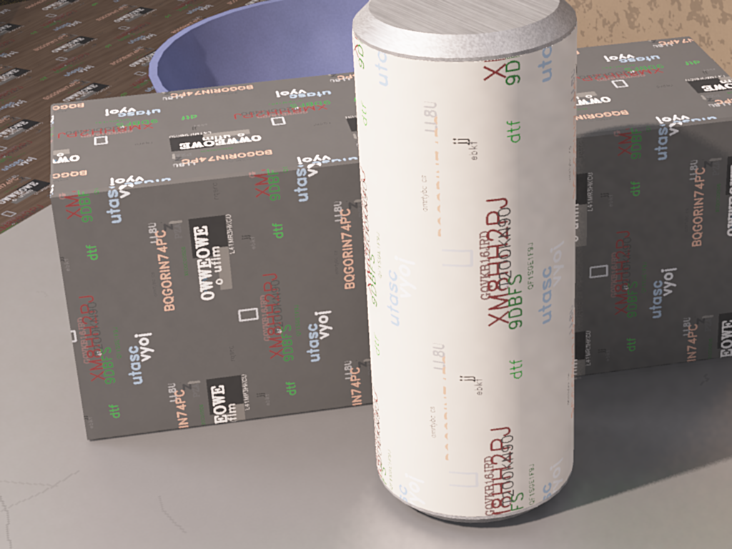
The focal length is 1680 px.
* **the can at (470,248)/the box at (271,241) closer to camera:** the can
* **the point at (49,91)–the box at (271,241) distance:** 214.3 cm
* **the point at (181,299) range from camera:** 46.6 cm
